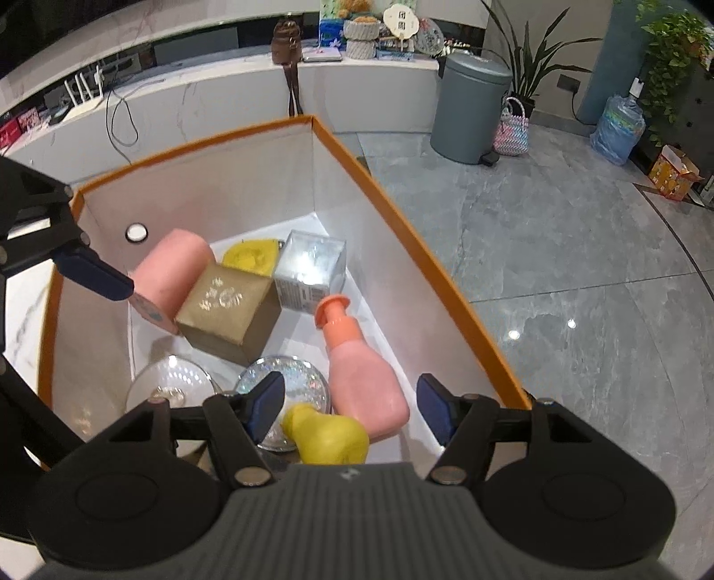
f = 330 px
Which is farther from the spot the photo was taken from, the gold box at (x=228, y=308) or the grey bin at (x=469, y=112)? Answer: The grey bin
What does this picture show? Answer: It shows a black robotic or hand-held gripper above an open white box of assorted household items in a room with a grey tiled floor.
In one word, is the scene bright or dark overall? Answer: Bright
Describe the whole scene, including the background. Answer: A black gripper is held over an open white box with an orange-brown rim, which contains a pink pump bottle, a pink cylinder, a gold-brown box, a silver box, yellow items and round metallic or clear objects. Behind it is a room with a shiny grey tiled floor, a grey bin, potted plants, a large water bottle and a long pale ledge with various items on it.
